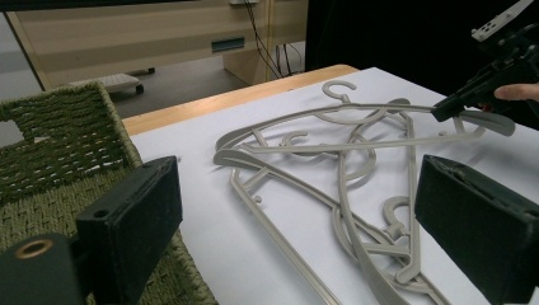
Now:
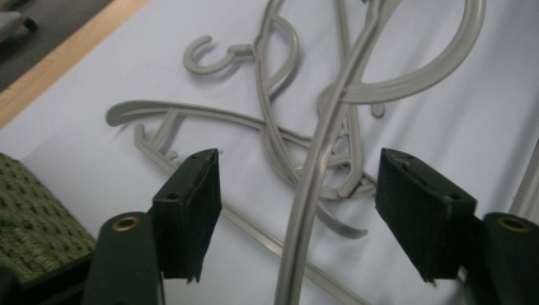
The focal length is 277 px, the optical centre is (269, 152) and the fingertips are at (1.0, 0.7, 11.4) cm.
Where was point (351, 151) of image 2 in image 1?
[411, 248]
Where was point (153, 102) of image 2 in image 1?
[252, 157]
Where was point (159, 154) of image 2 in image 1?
[247, 194]
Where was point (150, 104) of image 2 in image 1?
[249, 159]
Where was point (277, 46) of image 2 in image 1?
[355, 157]
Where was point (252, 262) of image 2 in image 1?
out of view
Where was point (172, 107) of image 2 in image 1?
[265, 167]
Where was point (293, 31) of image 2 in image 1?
[372, 148]
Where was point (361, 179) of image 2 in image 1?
[416, 276]
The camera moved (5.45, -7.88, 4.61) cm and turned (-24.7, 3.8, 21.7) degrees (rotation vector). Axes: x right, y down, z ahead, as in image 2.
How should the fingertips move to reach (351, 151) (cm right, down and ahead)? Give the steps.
In image 1: (411, 248)
Lens distortion: small
Corrected for the turn = (411, 248) rotated by (24.7, -3.8, -21.7) degrees = (389, 74)
Shift in y = 74 - 151 = -77 px
Pixels from centre = 74 - 152 = -78 px
Depth = (focal length · move down - pixels from centre · move ahead) / shift = (277 · (-7.88) - (-78) · 4.61) / (-77) = (-2182.76 - (-359.58)) / (-77) = -1823.18 / (-77) = 23.7 cm
Right of the camera = (x - centre x) · depth / focal length = (351 - 269) · 23.7 / 277 = 7.0 cm
Down from the camera = (y - centre y) · depth / focal length = (151 - 152) · 23.7 / 277 = -0.1 cm
From the fingertips = (right, down, depth) - fingertips = (7.0, -0.1, 23.7) - (1.0, 0.7, 11.4) = (6.0, -0.8, 12.3) cm
Between the fingers? no
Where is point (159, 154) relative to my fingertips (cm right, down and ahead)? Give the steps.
In image 1: (247, 194)
Lens distortion: small
Corrected for the turn = (247, 194) rotated by (24.7, -3.8, -21.7) degrees = (222, 84)
Shift in y = 84 - 154 = -70 px
Pixels from centre = 84 - 152 = -68 px
Depth = (focal length · move down - pixels from centre · move ahead) / shift = (277 · (-7.88) - (-68) · 4.61) / (-70) = (-2182.76 - (-313.48)) / (-70) = -1869.28 / (-70) = 26.7 cm
Right of the camera = (x - centre x) · depth / focal length = (159 - 269) · 26.7 / 277 = -10.6 cm
Down from the camera = (y - centre y) · depth / focal length = (154 - 152) · 26.7 / 277 = 0.2 cm
From the fingertips = (right, down, depth) - fingertips = (-10.6, 0.2, 26.7) - (1.0, 0.7, 11.4) = (-11.6, -0.5, 15.3) cm
Between the fingers? no
